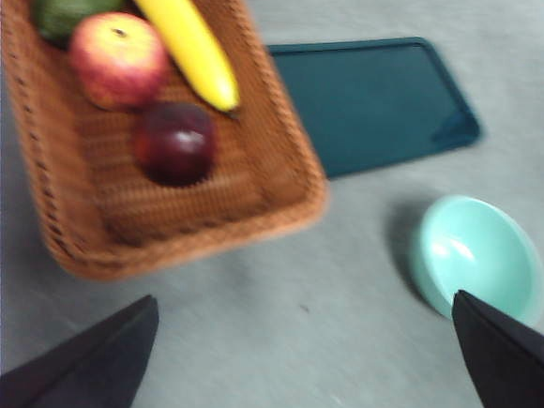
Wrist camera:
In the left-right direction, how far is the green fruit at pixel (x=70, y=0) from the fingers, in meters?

0.185 left

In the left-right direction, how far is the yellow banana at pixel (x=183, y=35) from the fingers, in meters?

0.106 left

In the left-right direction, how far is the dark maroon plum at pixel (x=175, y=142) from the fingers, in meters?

0.096 left

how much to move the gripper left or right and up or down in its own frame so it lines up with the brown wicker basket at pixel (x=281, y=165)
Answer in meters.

0.023 left; 0.026 down

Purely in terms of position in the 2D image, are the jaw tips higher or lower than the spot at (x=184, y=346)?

higher

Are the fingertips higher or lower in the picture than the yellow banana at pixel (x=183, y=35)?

lower

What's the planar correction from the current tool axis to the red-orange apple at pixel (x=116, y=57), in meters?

0.138 left; 0.061 up

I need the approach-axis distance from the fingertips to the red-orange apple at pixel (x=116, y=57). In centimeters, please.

22.1

